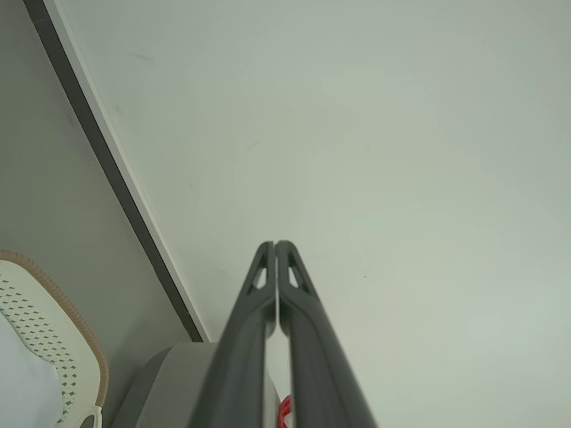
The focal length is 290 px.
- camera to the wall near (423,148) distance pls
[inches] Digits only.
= 24.7
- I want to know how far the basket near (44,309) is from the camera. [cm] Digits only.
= 37.0
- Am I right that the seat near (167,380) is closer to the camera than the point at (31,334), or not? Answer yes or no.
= No
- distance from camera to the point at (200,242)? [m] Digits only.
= 0.771
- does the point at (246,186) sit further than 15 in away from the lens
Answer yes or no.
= Yes
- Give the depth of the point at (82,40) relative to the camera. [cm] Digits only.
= 54.9
